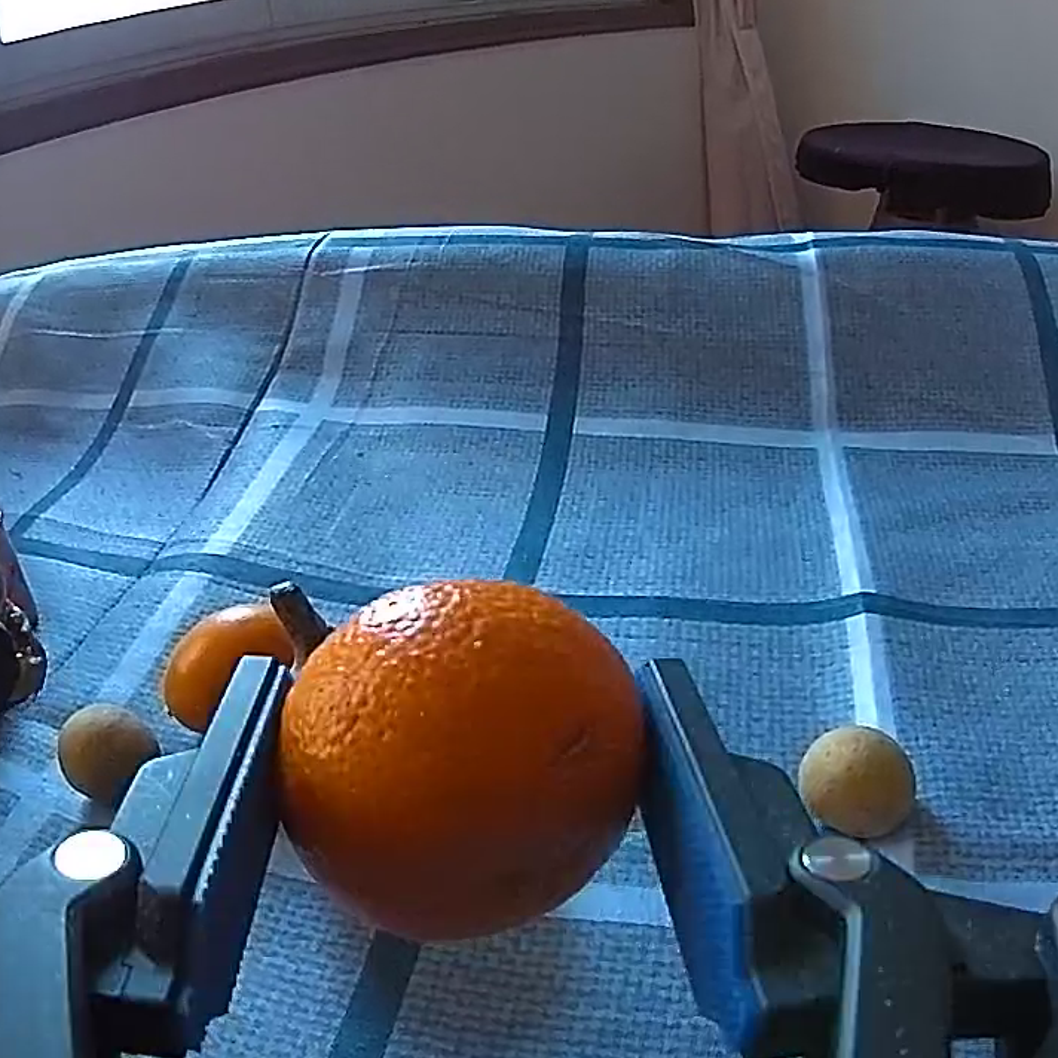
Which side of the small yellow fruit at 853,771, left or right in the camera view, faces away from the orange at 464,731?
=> Right
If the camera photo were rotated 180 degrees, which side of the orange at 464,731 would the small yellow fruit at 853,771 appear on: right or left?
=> Left
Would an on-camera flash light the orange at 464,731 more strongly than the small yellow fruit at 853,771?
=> Yes
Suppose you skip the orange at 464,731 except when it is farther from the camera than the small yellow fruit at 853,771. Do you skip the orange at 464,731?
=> Yes
